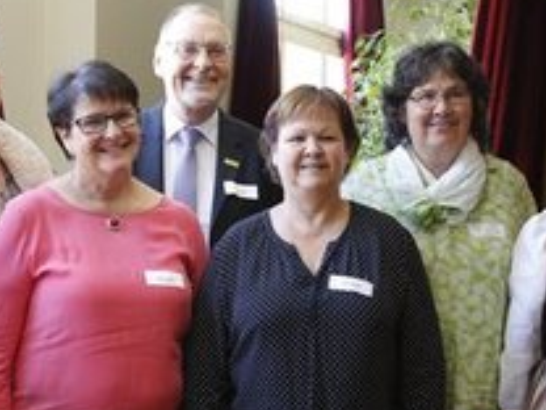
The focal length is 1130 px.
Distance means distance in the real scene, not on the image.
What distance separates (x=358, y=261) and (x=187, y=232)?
1.14ft

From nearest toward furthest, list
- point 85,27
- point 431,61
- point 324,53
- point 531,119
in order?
point 431,61 → point 85,27 → point 531,119 → point 324,53

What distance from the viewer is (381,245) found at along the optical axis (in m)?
2.02

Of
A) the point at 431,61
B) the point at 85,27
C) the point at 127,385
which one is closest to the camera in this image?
the point at 127,385

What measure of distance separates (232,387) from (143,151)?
71cm

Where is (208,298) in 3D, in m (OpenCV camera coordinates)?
(-0.12, 0.17, 2.04)

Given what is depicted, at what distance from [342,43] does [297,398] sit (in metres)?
5.45

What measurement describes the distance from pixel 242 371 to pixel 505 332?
1.90ft

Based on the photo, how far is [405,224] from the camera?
7.57 ft

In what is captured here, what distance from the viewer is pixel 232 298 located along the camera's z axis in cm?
201

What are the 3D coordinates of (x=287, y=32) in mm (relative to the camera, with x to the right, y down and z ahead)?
(80, -951, 6355)

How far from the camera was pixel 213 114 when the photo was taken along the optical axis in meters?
2.56

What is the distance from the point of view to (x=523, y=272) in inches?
86.2

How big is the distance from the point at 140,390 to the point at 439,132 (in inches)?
32.1

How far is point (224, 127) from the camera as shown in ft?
8.40

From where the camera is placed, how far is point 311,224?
2.04 m

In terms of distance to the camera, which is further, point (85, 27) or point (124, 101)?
point (85, 27)

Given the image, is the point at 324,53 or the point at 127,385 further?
the point at 324,53

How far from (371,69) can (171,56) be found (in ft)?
6.57

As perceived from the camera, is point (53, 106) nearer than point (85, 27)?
Yes

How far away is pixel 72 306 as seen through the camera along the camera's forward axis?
1.96 meters

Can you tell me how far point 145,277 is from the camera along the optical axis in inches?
79.2

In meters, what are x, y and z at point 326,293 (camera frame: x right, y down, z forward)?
(0.09, 0.15, 1.96)
